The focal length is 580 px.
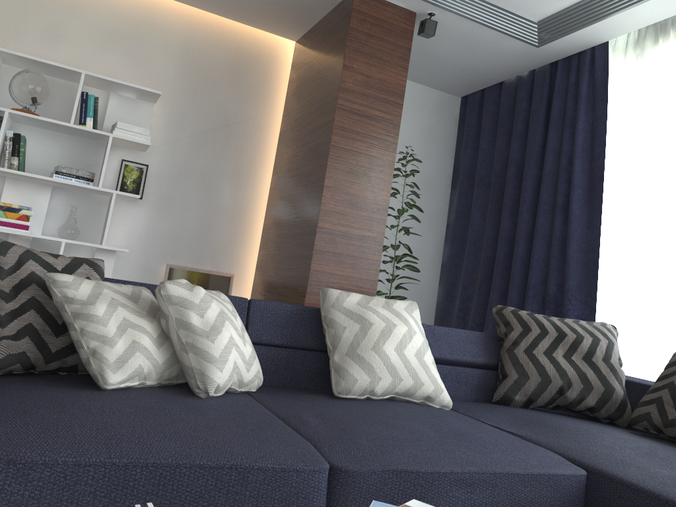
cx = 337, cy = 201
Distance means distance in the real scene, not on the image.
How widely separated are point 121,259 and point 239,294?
0.89 metres

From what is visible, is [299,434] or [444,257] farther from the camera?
[444,257]

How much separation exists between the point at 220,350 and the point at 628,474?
4.03 feet

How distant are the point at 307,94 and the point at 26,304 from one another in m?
2.67

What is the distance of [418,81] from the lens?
16.4 feet

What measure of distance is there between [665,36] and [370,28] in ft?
5.87

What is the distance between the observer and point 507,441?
1.81 metres

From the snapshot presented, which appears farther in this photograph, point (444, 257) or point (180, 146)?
point (444, 257)

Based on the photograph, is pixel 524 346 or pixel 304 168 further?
pixel 304 168

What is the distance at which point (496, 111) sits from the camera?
15.7ft

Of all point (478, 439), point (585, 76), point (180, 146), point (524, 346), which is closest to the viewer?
point (478, 439)

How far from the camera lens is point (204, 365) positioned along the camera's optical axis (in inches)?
67.9

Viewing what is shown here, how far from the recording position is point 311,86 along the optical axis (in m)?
4.02

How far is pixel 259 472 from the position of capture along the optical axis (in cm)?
125

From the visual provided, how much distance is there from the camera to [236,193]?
441 centimetres

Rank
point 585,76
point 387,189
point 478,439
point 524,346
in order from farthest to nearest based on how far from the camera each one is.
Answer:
1. point 585,76
2. point 387,189
3. point 524,346
4. point 478,439

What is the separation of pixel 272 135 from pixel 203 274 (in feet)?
3.92

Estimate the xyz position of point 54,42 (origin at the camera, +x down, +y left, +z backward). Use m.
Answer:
(-1.08, 1.92, -3.95)

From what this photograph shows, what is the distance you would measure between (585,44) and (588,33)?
6.0 inches

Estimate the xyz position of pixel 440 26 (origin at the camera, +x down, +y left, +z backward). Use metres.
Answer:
(-1.19, -0.70, -3.96)

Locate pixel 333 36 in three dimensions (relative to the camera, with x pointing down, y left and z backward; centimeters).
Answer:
(-108, 3, -382)

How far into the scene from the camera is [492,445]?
172 centimetres

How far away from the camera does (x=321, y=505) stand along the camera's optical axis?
51.9 inches
